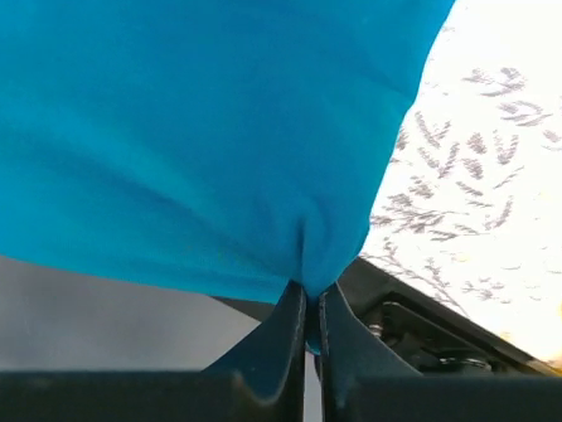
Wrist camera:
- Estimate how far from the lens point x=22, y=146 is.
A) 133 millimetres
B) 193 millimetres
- B
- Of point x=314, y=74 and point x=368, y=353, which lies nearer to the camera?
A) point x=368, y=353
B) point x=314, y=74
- A
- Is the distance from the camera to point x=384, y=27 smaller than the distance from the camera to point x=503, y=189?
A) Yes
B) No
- A
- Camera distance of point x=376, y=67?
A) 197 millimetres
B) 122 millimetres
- A
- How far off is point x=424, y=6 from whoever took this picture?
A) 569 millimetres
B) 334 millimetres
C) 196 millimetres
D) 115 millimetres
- C
